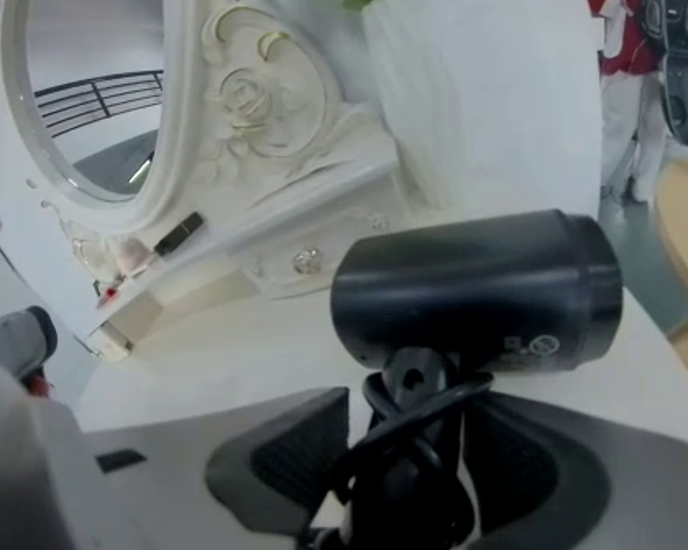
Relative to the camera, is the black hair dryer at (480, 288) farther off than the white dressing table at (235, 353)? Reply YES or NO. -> NO
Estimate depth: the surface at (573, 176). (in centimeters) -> ~24 centimeters
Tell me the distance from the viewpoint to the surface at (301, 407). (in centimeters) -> ~9 centimeters
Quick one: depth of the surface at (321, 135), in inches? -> ~10 inches
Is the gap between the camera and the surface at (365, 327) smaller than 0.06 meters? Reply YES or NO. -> NO
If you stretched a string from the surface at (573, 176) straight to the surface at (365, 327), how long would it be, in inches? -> ~15 inches
